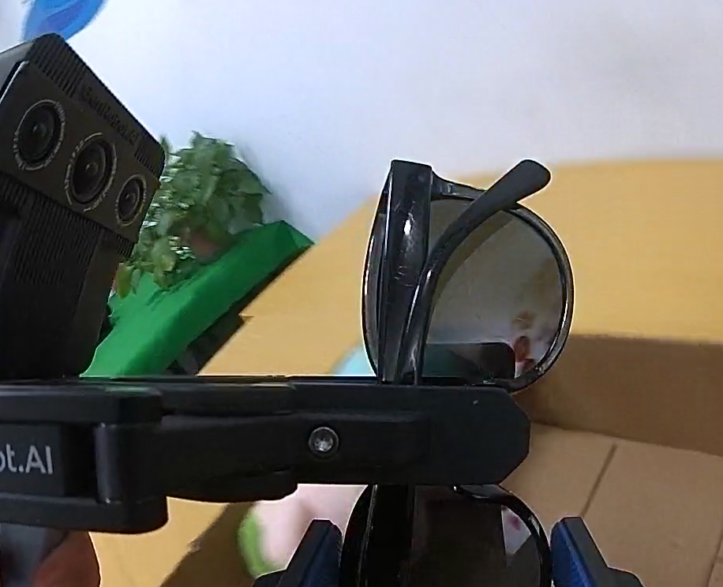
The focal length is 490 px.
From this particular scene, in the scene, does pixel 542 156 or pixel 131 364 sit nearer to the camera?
pixel 542 156

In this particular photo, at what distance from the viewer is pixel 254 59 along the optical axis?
0.932 m

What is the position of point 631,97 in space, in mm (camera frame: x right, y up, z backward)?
(334, 282, -541)

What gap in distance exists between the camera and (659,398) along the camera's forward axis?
0.749ft

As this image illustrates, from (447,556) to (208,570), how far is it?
223mm

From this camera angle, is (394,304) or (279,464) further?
(394,304)

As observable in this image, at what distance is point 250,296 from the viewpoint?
1240 mm

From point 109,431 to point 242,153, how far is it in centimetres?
119.9

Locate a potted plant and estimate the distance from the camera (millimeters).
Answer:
(200,210), 1103 millimeters

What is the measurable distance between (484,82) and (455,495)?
27.51 inches

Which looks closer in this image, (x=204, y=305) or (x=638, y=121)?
(x=638, y=121)

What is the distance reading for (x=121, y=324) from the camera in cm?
137.9

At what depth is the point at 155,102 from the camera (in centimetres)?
126.3

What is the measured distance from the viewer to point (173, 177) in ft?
3.791

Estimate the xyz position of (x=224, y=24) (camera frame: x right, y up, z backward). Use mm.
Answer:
(-312, 594, -912)

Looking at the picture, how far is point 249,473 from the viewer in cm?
7.0

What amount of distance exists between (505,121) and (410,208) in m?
0.667

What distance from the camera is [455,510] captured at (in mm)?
104
